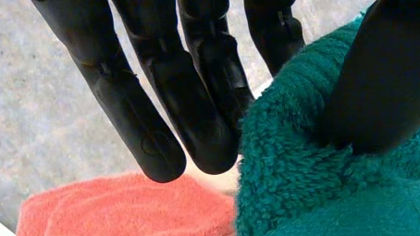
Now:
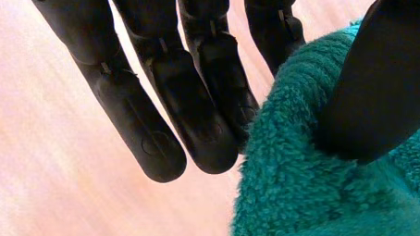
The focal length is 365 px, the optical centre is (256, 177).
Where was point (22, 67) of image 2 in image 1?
out of view
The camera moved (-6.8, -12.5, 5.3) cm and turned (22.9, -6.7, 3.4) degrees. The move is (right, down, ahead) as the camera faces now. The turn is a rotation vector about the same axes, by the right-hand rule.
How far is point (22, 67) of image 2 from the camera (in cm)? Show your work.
In image 1: out of view, so can't triangulate
Estimated depth ~ 43.3 cm
